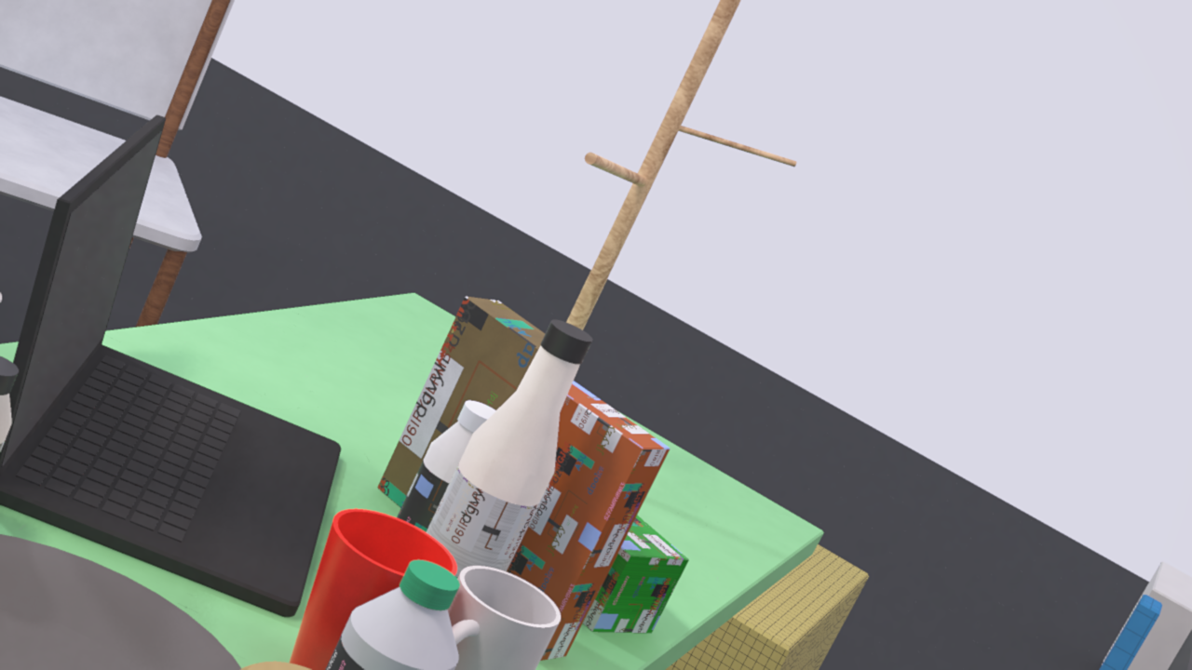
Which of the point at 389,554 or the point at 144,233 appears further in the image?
the point at 144,233

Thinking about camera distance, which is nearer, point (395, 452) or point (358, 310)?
point (395, 452)

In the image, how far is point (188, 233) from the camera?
2635mm

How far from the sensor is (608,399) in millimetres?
4561

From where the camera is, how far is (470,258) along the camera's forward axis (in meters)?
5.30

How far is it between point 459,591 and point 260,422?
36.5cm

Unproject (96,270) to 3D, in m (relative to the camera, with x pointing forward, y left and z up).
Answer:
(1.251, 0.347, 0.045)

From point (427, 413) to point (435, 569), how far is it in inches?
16.44

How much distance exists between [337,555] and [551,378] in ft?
0.66

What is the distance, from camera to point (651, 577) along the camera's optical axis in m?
1.36

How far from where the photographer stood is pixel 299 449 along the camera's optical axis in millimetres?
1387

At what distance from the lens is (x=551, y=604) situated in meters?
1.13

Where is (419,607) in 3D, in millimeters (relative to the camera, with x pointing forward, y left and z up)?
(966, 95, -146)

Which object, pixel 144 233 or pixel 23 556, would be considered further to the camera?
pixel 144 233

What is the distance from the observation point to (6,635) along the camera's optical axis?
3.208 feet

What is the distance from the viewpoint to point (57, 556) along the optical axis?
1049 mm

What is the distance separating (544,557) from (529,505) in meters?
0.08

